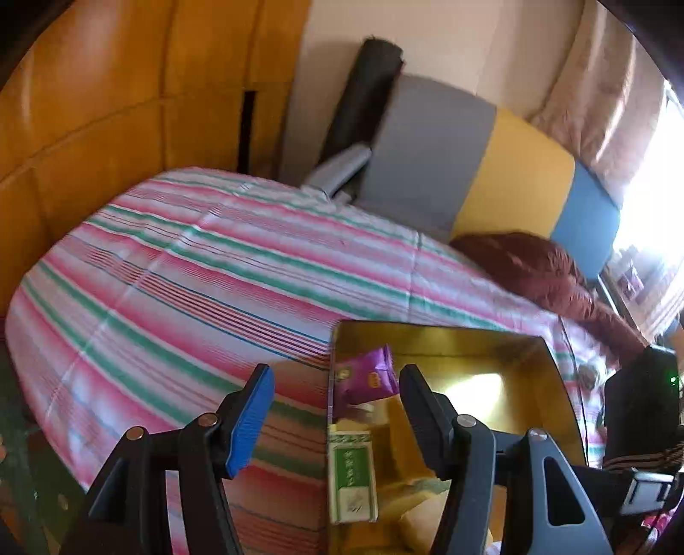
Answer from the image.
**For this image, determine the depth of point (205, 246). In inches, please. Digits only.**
12.8

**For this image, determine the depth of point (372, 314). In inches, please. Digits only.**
12.0

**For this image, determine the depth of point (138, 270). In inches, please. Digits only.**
10.6

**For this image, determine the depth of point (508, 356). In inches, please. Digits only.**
11.3

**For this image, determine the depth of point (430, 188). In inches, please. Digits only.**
33.1

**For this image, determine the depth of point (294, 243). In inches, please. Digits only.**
14.2

